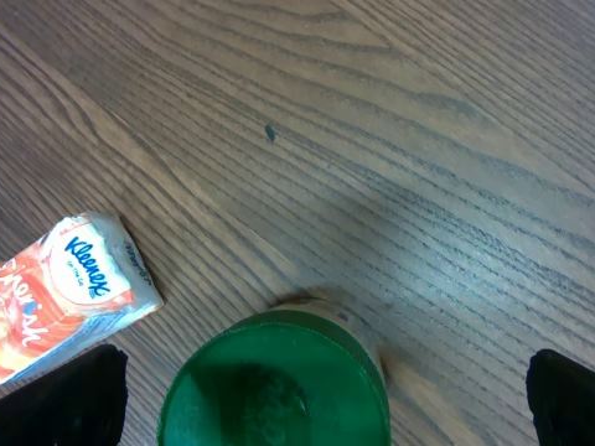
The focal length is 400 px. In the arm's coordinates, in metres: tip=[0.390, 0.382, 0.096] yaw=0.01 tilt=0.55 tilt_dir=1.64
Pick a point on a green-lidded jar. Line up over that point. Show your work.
Green-lidded jar: pixel (278, 385)
Spot straight below the gripper: (337, 355)
Gap right in the picture: about -0.017 m
Gap up in the picture: about -0.009 m
Picture right, in the arm's axes = (cos(yaw), sin(yaw)) = (cos(0.01), sin(0.01)) = (1.000, 0.010)
Picture up, in the arm's axes = (-sin(yaw), cos(yaw)) = (-0.010, 1.000)
Move = gap right * picture right + gap up * picture up = -0.017 * (1.000, 0.010) + (-0.009) * (-0.010, 1.000) = (-0.017, -0.009) m
Target = tip + move = (0.390, 0.382) + (-0.017, -0.009) = (0.373, 0.373) m
Length of the move = sqrt((-0.017)^2 + (-0.009)^2) = 0.019 m
Lined up before moving (within 0.02 m)? 0.019 < 0.02, so yes
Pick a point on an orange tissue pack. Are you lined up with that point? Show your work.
Orange tissue pack: pixel (48, 301)
Spot straight below the gripper: (337, 355)
Gap right in the picture: about -0.127 m
Gap up in the picture: about 0.009 m
Picture right, in the arm's axes = (cos(yaw), sin(yaw)) = (cos(0.01), sin(0.01)) = (1.000, 0.010)
Picture up, in the arm's axes = (-sin(yaw), cos(yaw)) = (-0.010, 1.000)
Move = gap right * picture right + gap up * picture up = -0.127 * (1.000, 0.010) + 0.009 * (-0.010, 1.000) = (-0.127, 0.008) m
Target = tip + move = (0.390, 0.382) + (-0.127, 0.008) = (0.263, 0.390) m
Length of the move = sqrt((-0.127)^2 + 0.008^2) = 0.127 m
Lined up (within 0.02 m)? 0.127 >= 0.02, so no
